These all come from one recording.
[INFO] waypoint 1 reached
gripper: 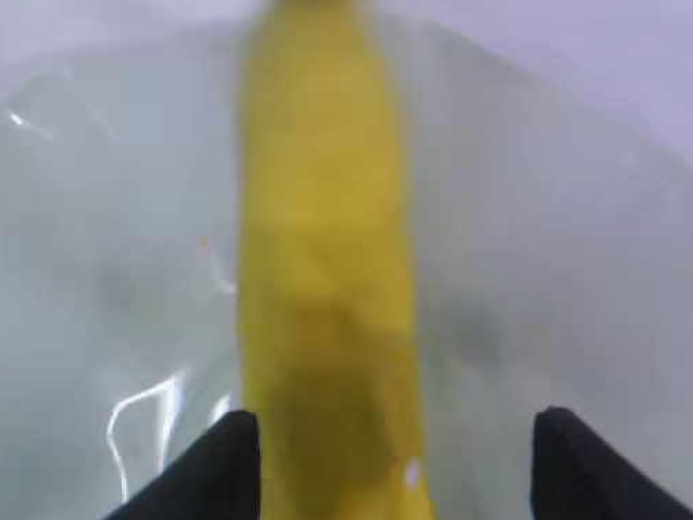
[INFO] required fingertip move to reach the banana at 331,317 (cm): left 1.7, up 0.2 and forward 5.6
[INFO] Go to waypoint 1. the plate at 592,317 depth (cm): 20.5
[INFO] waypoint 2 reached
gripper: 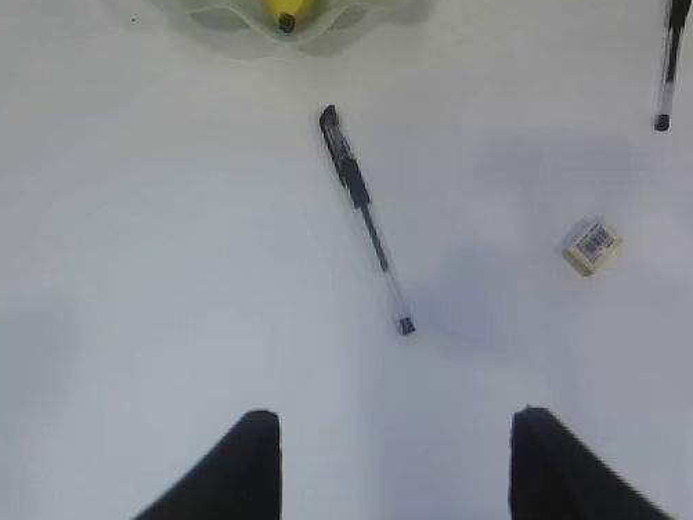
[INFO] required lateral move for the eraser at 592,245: right
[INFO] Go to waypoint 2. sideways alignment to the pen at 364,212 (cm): left 1.7
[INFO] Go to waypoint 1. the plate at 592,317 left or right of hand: right
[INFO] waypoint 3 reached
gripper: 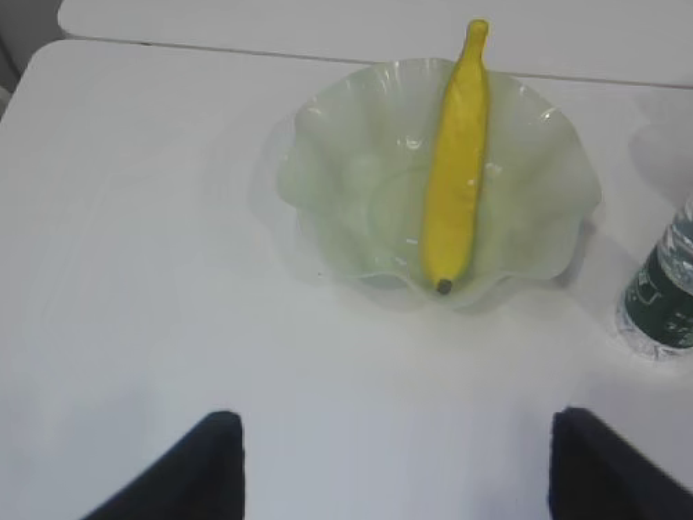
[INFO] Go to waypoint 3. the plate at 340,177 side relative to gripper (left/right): left
